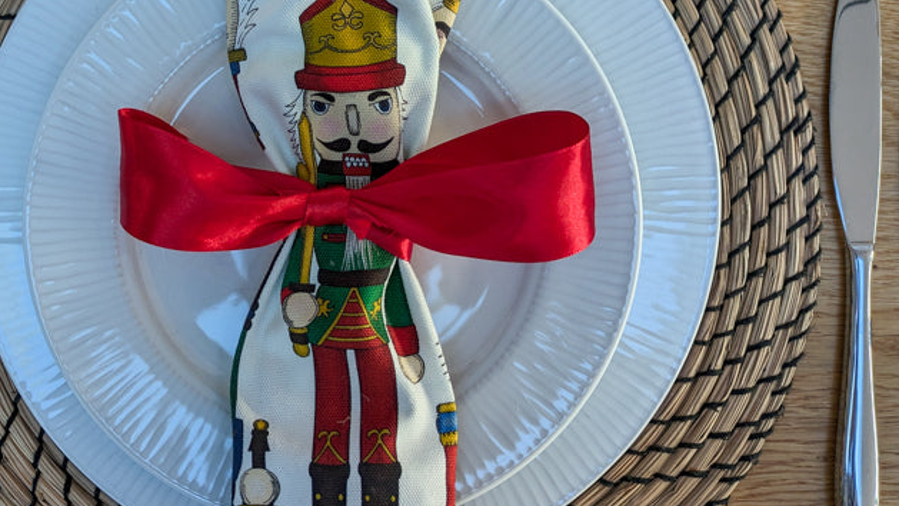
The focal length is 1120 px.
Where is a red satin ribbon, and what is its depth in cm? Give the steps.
Location: (390, 210)
Edges: (123, 193), (593, 193)
Span in pixels = 593 − 123 = 470 px
Actual span ≈ 15.9 cm
Distance = focal length × actual span ÷ span in pixels = 1120 × 15.9 ÷ 470 = 37.9 cm
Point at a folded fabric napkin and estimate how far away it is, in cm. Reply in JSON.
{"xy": [349, 203], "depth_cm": 38.2}
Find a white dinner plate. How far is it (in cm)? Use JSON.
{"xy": [185, 308], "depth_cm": 42.3}
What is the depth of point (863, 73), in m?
0.441
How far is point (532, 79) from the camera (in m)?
0.408
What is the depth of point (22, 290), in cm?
41.4
